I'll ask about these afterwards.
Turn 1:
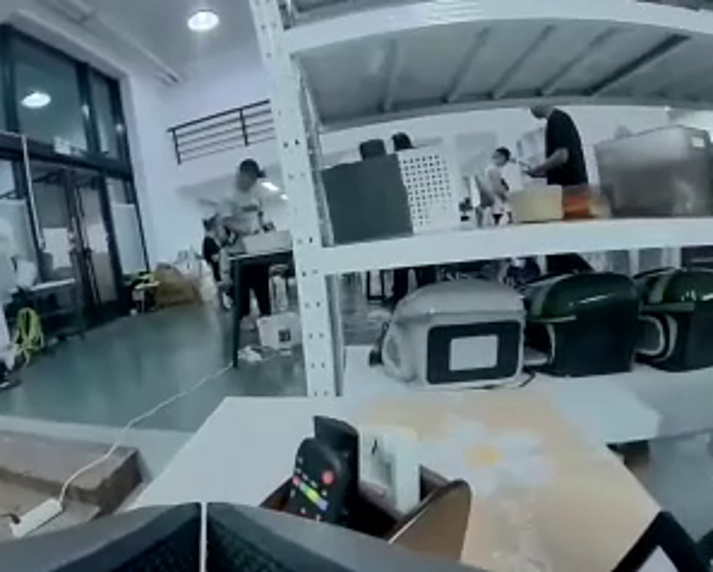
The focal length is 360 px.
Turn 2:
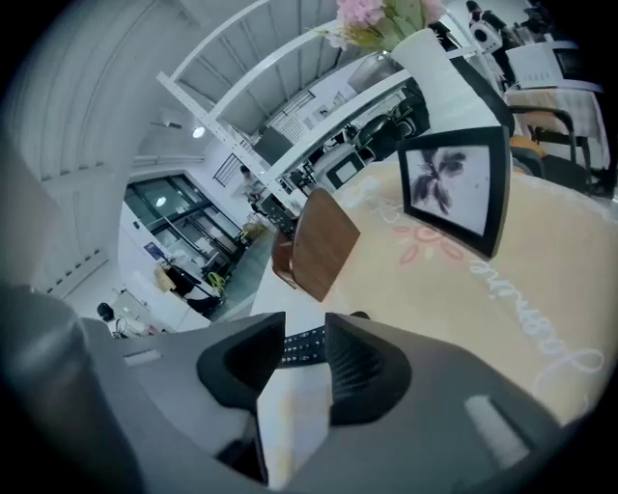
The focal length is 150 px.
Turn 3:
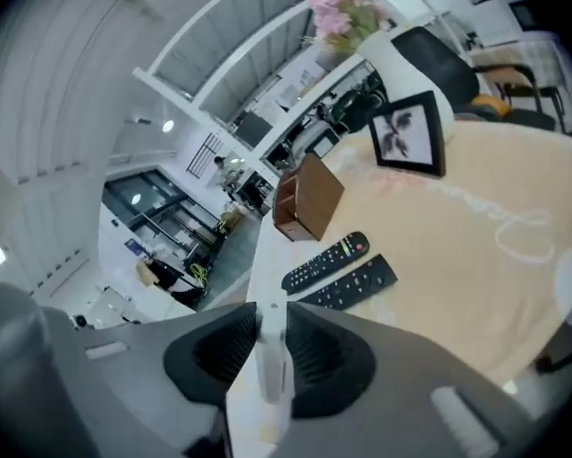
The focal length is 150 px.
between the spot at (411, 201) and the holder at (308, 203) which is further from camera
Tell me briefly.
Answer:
Probably the holder at (308, 203).
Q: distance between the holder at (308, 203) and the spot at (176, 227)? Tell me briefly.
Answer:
About 515 cm, straight-line.
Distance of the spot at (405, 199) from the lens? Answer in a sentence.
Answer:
It's roughly 19 cm from the lens.
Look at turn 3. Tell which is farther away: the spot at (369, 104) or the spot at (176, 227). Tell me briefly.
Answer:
Farther: the spot at (176, 227)
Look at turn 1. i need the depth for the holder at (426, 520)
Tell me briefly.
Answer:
Around 22 cm.
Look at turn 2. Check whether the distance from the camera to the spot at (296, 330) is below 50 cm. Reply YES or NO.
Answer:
YES
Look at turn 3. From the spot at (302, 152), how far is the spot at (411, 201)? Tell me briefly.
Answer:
Somewhere around 82 cm.
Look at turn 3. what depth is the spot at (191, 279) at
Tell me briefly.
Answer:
Maybe 292 cm.
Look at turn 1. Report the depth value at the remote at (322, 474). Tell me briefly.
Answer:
Maybe 20 cm.
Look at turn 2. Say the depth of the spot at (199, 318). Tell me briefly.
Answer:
Around 216 cm.
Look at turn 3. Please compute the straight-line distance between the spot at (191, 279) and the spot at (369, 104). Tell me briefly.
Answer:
About 396 cm apart.
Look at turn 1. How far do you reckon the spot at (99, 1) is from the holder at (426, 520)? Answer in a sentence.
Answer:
It comes to 600 cm.
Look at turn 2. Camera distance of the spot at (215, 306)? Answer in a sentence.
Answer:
The depth is 273 cm.
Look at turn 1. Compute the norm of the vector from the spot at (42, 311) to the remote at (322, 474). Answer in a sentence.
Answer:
That's roughly 430 cm.
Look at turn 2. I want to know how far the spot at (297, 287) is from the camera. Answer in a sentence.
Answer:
That's 29 cm.
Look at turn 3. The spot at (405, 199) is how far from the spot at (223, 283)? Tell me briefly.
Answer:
Best guess: 259 cm.
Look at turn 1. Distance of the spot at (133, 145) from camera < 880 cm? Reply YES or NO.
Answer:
YES
